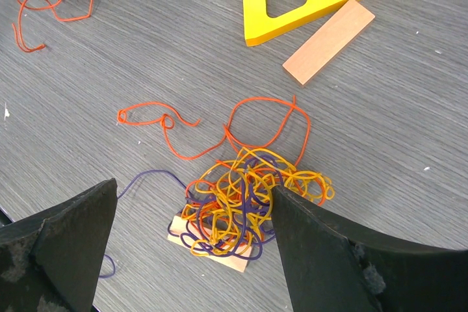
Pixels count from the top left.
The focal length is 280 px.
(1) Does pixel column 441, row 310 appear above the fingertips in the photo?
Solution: No.
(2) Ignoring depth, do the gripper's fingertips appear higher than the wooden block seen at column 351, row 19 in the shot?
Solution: No.
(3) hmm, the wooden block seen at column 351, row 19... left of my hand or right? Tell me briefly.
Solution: Right, judging by the image.
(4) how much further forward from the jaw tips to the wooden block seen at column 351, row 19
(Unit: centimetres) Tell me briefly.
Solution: 14.8 centimeters more.
